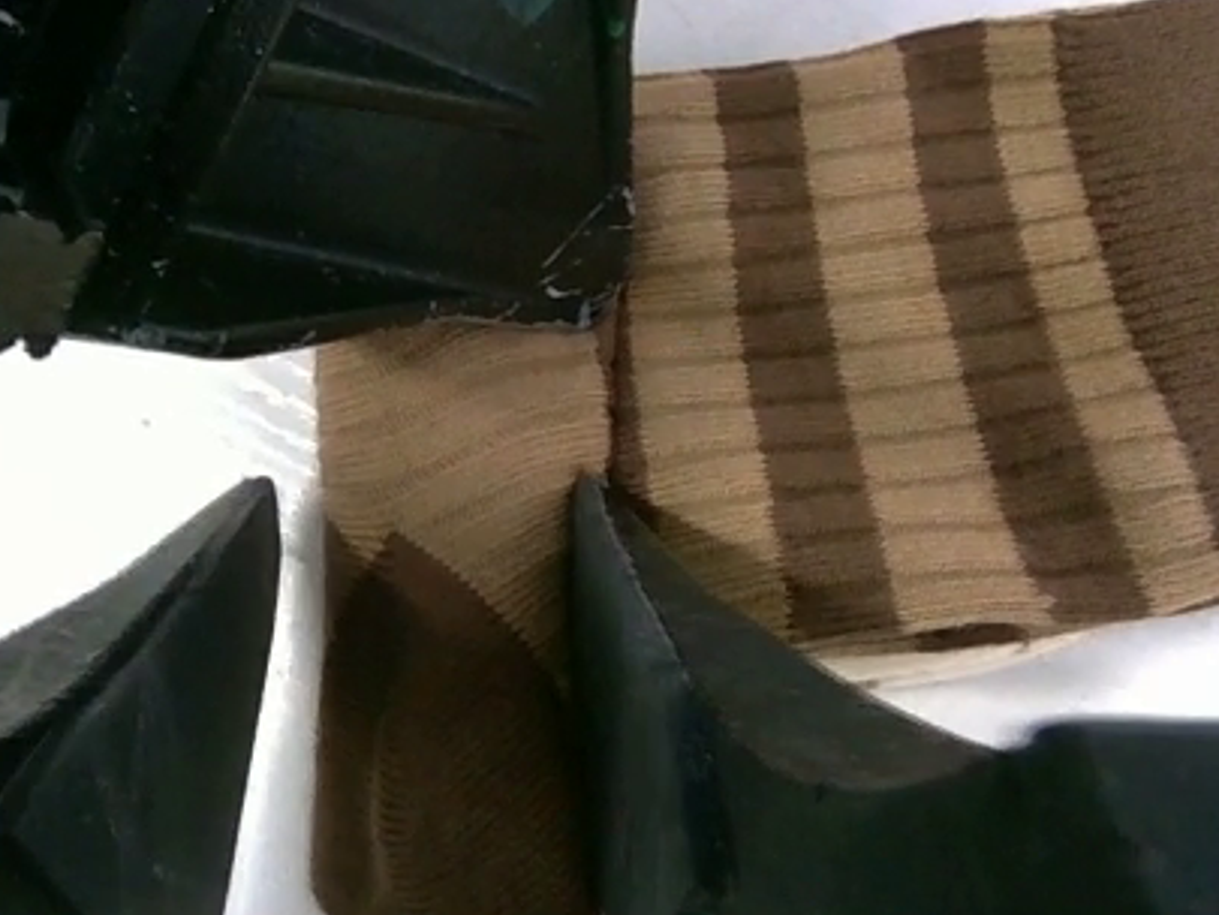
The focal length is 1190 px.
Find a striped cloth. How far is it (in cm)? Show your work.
Position in the image: (994, 347)
Edge pixels: (665, 79), (961, 662)
Span in pixels = sqrt((961 - 665)^2 + (662 - 79)^2) = 654 px
True span: about 7.9 cm
Distance from the camera = focal length * true span / span in pixels = 1190 * 7.9 / 654 = 14.4 cm
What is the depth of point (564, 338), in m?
0.144
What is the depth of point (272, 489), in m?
0.152
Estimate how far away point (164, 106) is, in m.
0.073
